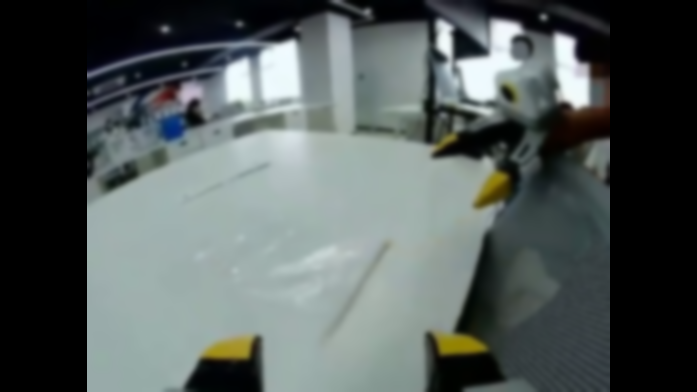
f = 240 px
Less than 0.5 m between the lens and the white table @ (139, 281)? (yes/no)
yes
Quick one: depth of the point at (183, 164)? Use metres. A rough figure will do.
0.9 m
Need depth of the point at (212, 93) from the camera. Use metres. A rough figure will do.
5.5 m
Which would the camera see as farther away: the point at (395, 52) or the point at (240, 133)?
the point at (395, 52)
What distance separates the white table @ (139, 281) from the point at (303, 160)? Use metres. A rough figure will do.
0.5 m
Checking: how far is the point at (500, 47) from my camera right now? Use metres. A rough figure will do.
3.0 m
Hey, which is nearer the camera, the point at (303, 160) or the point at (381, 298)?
the point at (381, 298)
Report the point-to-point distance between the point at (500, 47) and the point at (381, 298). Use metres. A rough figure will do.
4.7 m
